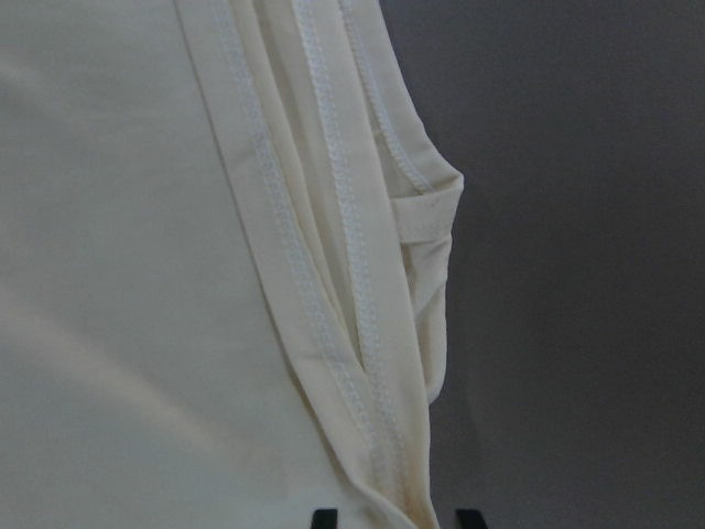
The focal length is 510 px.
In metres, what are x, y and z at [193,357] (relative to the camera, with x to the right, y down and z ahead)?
(-0.059, 0.035, 0.186)

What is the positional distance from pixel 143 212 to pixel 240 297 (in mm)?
46

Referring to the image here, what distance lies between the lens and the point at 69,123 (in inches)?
7.06

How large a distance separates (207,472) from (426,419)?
8.4 cm

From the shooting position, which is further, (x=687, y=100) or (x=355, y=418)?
(x=687, y=100)

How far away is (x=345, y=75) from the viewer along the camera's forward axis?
197 millimetres

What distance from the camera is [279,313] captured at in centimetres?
19.1

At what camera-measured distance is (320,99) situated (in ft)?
0.640

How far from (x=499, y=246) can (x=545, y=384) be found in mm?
62

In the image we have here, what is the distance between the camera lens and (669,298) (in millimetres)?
229

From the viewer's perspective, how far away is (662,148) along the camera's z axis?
22.8 centimetres

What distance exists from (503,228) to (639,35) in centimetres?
10.8

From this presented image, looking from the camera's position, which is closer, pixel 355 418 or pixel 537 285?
pixel 355 418

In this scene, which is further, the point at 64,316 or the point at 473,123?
the point at 473,123

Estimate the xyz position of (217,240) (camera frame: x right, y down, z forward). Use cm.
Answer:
(-5.1, -0.8, 19.0)

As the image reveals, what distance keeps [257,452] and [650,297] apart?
18.1 centimetres

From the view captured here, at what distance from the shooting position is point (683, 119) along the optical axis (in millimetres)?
229

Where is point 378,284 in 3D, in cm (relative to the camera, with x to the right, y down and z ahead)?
(1.0, 0.9, 19.8)

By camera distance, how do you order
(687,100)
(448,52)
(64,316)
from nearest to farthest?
(64,316) → (448,52) → (687,100)

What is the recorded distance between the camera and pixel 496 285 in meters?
0.213

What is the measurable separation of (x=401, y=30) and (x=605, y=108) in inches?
3.78

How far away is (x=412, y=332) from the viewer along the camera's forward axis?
198mm

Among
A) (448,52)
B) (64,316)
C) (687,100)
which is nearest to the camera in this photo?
(64,316)
